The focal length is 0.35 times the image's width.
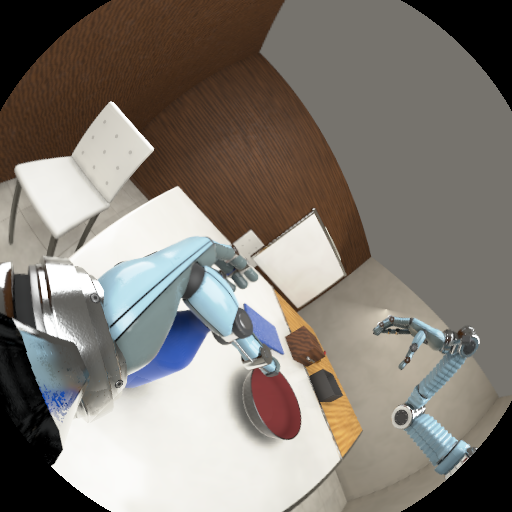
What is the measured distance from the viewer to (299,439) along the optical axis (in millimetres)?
337

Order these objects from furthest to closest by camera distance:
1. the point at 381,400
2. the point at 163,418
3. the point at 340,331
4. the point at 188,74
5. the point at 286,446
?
the point at 340,331 → the point at 381,400 → the point at 188,74 → the point at 286,446 → the point at 163,418

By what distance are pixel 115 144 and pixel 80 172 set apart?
0.866 ft

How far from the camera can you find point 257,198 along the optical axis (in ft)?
7.640

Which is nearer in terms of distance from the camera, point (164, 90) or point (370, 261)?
point (164, 90)

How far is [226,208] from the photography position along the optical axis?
231.8cm

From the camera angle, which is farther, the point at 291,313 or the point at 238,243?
the point at 238,243

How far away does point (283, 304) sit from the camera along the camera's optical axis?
1.468 metres

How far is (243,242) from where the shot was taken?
6.611 ft

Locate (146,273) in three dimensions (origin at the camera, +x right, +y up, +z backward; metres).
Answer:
(-0.046, -0.007, -0.064)

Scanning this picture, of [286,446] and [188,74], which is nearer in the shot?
[286,446]

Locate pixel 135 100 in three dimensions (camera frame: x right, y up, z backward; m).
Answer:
(-1.138, 1.469, -0.924)

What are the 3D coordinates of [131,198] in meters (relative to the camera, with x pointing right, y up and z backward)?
(-1.472, 0.680, -1.661)

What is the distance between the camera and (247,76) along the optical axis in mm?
1448

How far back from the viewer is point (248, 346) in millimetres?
118

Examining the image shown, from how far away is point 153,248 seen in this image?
0.446 meters

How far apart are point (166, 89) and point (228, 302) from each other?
2266 millimetres

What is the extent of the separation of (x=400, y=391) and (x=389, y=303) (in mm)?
1534

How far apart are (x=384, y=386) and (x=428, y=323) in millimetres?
1185

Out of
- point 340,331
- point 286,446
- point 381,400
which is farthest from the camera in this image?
point 340,331

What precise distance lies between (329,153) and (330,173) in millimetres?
311

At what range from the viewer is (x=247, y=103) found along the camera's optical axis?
5.455 feet

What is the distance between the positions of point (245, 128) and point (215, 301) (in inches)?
93.98
